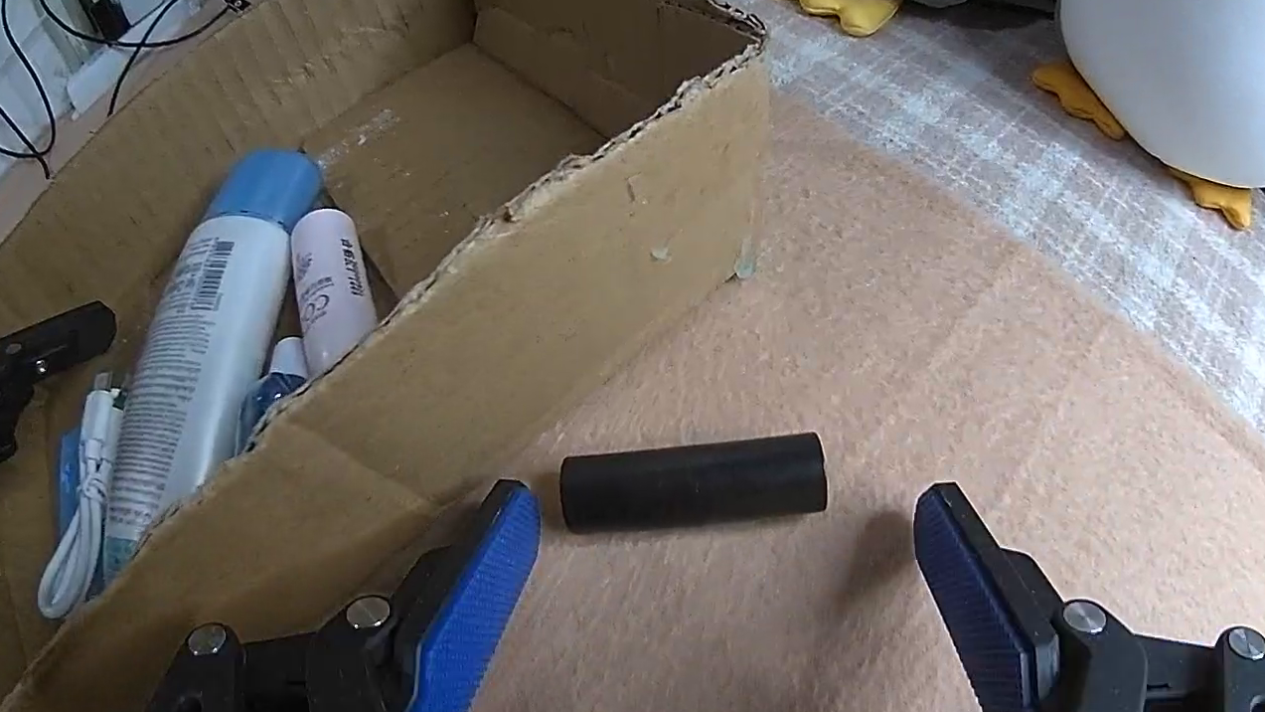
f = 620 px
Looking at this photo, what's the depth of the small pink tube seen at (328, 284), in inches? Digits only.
4.9

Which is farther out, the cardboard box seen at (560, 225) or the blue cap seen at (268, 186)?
blue cap

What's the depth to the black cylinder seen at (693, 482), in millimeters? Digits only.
114

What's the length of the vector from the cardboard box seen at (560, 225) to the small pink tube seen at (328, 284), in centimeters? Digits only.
8.1

